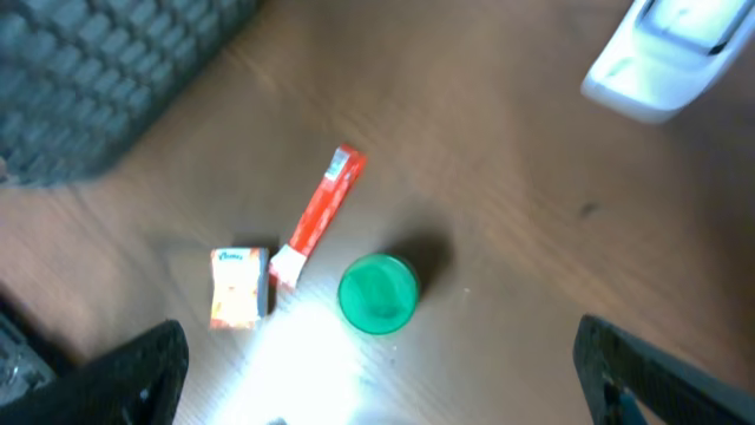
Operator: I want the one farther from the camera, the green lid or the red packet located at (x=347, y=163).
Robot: red packet
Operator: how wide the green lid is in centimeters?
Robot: 6.5
